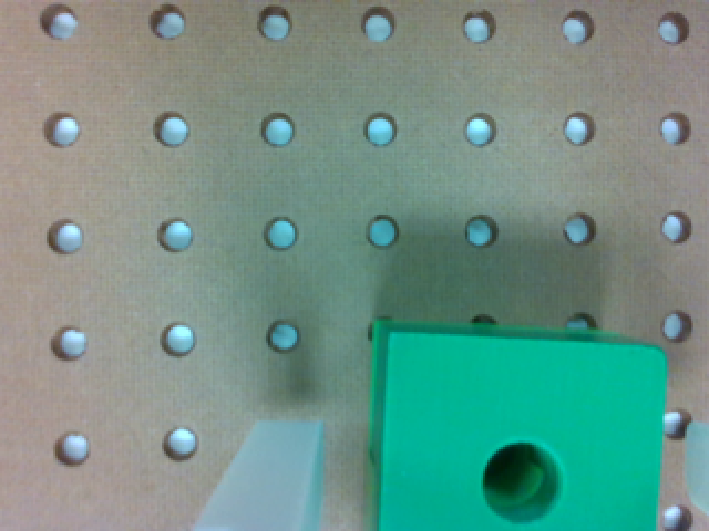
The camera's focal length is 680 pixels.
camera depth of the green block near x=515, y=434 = 13.6 cm
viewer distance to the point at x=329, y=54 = 16.3 cm
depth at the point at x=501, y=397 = 13.6 cm
